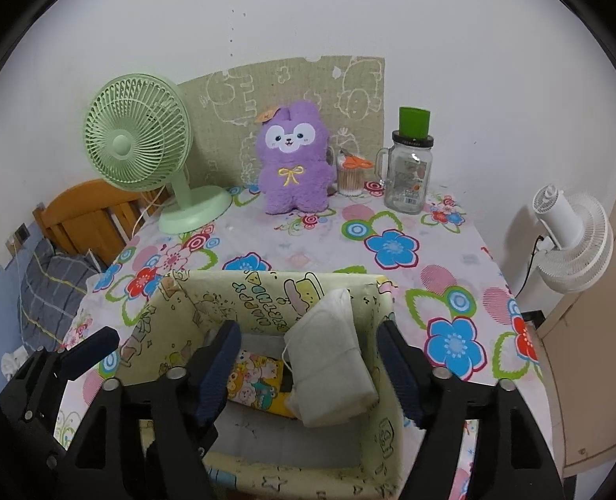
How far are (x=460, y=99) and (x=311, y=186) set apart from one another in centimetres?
38.6

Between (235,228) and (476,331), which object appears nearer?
(476,331)

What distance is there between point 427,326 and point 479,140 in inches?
18.32

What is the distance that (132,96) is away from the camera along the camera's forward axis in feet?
0.737

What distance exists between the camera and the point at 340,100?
1.366ft

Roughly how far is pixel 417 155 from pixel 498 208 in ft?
1.291

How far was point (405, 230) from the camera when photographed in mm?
371

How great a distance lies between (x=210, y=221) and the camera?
1.453ft

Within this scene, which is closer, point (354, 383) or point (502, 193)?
point (354, 383)

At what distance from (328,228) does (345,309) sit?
23.5cm

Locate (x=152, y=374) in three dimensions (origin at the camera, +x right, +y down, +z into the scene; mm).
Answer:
(-128, 101, 150)

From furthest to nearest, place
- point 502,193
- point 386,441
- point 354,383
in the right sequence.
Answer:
point 502,193 > point 354,383 > point 386,441

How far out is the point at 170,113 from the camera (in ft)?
0.878

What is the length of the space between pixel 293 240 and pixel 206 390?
31.3cm

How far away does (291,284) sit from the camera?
18.4 cm

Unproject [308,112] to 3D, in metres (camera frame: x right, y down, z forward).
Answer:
(0.001, -0.262, 0.408)

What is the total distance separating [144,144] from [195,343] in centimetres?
28.9

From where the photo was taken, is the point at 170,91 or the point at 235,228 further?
the point at 235,228

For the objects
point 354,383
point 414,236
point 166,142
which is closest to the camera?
point 354,383

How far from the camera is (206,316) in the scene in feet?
0.748

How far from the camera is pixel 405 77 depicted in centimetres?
36.4

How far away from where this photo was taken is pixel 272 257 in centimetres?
34.9

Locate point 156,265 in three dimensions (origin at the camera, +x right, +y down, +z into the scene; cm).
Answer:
(-26.2, 2.4, 36.0)
